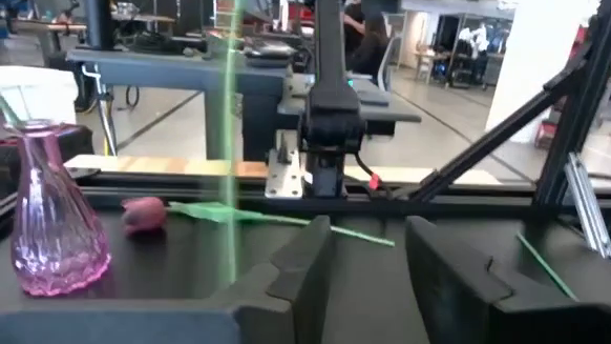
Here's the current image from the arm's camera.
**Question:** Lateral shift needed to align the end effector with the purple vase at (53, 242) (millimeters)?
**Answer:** Left: 247mm

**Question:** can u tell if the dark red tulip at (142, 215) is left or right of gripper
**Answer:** Left

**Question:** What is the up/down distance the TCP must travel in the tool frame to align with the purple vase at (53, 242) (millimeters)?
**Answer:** Down: 95mm

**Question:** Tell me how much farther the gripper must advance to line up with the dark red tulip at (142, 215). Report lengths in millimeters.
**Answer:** 236mm

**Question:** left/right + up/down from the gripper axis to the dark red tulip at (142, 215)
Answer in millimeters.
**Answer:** Left: 228mm, down: 118mm

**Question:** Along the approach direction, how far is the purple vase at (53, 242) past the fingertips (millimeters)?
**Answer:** 143mm

